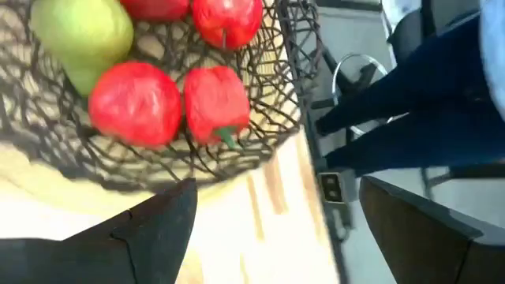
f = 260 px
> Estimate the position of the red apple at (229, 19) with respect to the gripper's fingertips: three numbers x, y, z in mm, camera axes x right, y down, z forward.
[-38, -154, 164]
